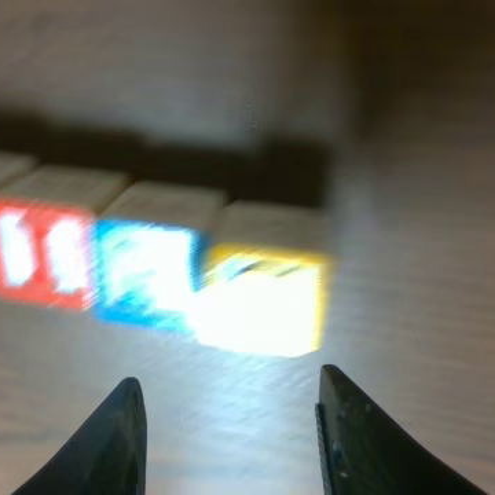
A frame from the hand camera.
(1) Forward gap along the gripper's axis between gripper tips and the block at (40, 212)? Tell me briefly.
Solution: About 35 mm along the axis.
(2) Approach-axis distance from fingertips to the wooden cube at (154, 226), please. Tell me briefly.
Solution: I'd say 31 mm.
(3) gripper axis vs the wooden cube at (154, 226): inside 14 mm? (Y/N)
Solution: N.
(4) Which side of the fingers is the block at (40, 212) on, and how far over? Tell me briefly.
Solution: Should be 46 mm to the left.
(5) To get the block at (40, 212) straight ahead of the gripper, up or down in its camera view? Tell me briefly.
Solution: Up, in the image.
